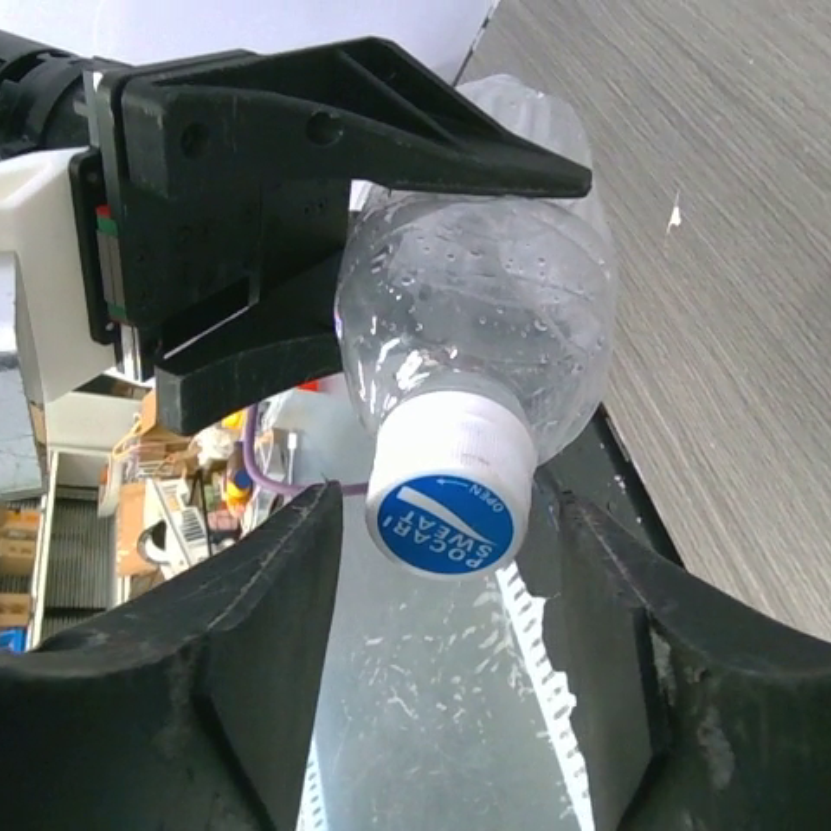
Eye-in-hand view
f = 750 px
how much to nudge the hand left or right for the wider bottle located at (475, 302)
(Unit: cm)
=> right 0.6
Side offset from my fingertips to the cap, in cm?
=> right 0.1
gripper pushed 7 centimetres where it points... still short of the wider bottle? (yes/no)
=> No
